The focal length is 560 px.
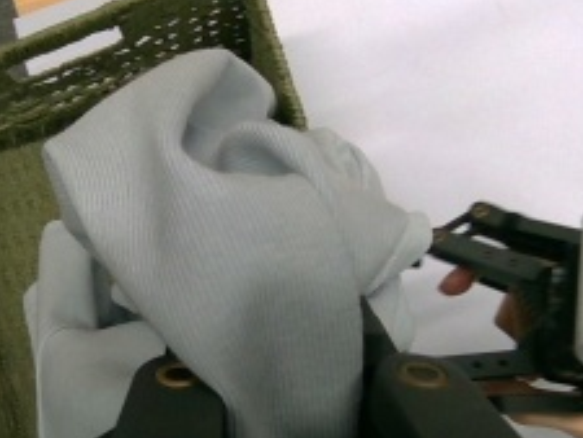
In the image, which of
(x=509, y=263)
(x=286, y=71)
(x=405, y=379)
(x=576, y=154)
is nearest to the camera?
(x=405, y=379)

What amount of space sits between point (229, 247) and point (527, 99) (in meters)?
0.425

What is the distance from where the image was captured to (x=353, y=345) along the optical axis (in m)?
0.080

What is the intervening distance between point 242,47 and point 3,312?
268 millimetres

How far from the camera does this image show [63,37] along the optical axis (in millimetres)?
337

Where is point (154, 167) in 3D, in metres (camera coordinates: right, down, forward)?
(-0.020, -0.008, 0.081)

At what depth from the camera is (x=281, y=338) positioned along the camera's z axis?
7.7 centimetres

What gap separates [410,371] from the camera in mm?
78

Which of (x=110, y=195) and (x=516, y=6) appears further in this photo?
(x=516, y=6)

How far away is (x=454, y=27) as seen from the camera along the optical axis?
18.00 inches

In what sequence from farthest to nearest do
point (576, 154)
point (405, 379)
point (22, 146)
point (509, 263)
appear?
point (576, 154)
point (22, 146)
point (509, 263)
point (405, 379)

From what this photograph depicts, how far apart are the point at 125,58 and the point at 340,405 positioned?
354 millimetres

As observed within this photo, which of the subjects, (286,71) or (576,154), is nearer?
(286,71)

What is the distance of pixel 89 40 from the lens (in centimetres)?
44.1

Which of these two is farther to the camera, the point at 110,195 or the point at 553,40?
the point at 553,40

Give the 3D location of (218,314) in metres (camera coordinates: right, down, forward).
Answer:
(-0.010, 0.013, 0.075)

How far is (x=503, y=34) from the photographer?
45.8cm

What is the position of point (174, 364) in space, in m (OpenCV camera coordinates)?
(-0.017, 0.020, 0.077)

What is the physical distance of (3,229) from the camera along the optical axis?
40.7 centimetres

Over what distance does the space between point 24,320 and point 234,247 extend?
15.11 inches

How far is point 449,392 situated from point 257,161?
0.149 ft

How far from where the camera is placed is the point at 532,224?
0.874 ft
